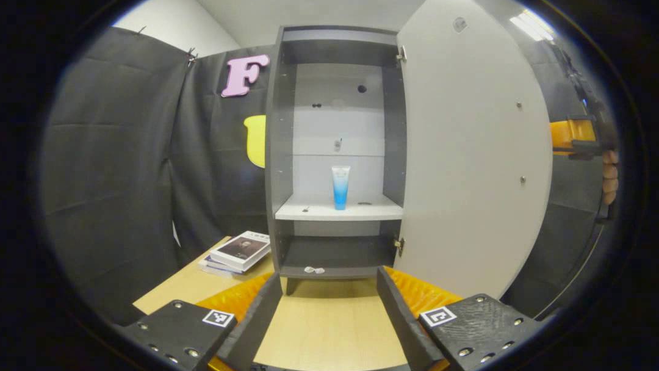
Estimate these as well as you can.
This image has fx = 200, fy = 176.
[request] The surface at (x=360, y=151) is how far from the camera? (Unit: cm) Just the number.
[reply] 76.6
[request] I want to know how far the surface at (x=299, y=167) is from the camera. (Unit: cm) Just the number.
[reply] 77.3
[request] Along the viewing direction, how far away is the surface at (x=381, y=224)? (Unit: cm) Just the number.
[reply] 74.9
[request] How far away from the viewer does the surface at (x=345, y=270) sit? (Unit: cm) Just the number.
[reply] 51.7
[request] What's the range from the camera to the surface at (x=248, y=75)? (Unit: cm) Just the number.
[reply] 93.1
